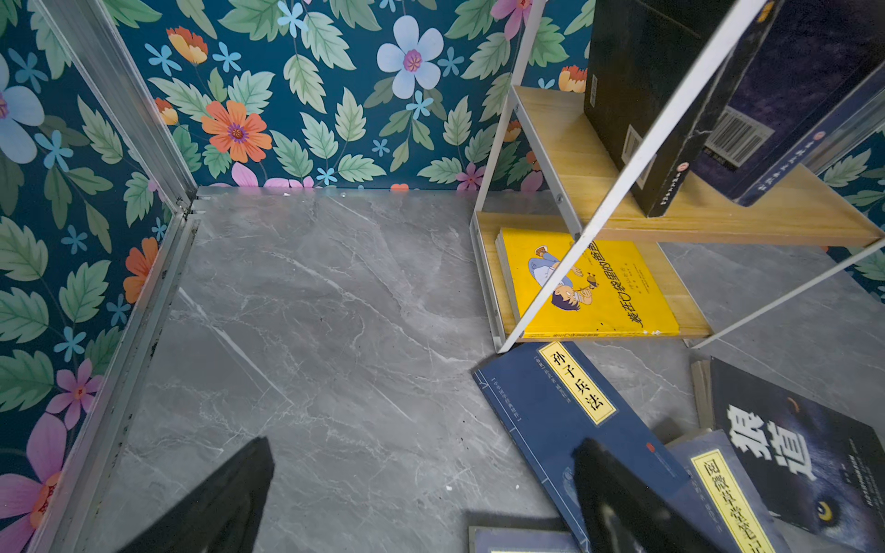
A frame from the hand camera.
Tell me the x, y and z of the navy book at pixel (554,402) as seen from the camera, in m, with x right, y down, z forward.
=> (0.143, 0.131, 0.348)
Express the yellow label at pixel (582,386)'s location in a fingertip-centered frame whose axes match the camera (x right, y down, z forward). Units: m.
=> (0.180, 0.068, 0.264)
